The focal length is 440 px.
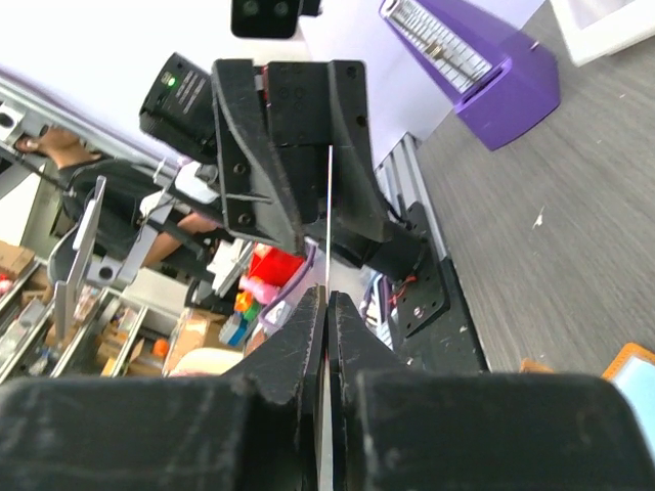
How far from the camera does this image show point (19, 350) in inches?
140.30

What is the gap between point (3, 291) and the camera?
3.611m

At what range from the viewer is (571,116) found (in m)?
0.424

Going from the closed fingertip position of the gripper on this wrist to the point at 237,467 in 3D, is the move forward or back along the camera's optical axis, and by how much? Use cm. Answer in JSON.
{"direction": "back", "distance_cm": 11.6}

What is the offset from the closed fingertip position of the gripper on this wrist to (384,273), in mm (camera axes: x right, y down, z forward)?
(67, 16, 372)

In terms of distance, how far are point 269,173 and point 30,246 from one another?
4.810m

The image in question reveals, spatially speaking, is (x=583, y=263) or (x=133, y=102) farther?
(x=133, y=102)

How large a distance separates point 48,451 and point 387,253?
1.560 feet

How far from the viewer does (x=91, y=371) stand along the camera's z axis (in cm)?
396.3

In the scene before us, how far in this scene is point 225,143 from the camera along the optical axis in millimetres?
253

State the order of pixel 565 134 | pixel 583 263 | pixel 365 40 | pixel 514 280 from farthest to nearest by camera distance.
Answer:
pixel 365 40 > pixel 565 134 > pixel 514 280 > pixel 583 263

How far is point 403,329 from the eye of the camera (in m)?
0.487

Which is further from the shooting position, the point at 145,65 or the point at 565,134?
the point at 145,65

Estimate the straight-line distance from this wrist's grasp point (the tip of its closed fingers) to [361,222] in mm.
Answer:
103

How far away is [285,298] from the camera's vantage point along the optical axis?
90.4 cm

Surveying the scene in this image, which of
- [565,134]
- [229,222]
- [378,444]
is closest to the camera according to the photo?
[378,444]

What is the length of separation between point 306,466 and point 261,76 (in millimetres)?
237

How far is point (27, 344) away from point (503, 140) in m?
4.197

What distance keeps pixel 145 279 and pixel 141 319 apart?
389 millimetres

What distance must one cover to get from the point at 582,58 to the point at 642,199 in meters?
0.162

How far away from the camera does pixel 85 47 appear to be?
2.254 ft

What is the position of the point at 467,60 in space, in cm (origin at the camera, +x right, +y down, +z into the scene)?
(14.4, -19.1, 45.3)

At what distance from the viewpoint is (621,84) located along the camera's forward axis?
0.385 meters

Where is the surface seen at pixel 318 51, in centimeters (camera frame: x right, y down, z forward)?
(-1.3, -30.3, 69.0)

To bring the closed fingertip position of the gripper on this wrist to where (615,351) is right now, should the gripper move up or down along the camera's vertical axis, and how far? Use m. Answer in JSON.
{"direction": "down", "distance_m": 0.051}

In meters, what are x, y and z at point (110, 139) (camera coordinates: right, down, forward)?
(-0.372, -0.181, 0.761)

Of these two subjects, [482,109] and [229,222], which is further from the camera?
[482,109]
